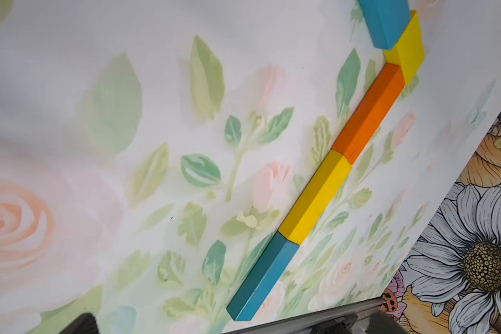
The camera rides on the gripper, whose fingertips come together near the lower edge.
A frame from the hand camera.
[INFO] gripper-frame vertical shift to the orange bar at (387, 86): 4cm up
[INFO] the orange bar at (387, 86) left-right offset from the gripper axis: 13cm to the right
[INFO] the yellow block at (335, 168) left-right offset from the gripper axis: 9cm to the right
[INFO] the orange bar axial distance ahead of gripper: 19cm
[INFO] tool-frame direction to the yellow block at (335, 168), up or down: down
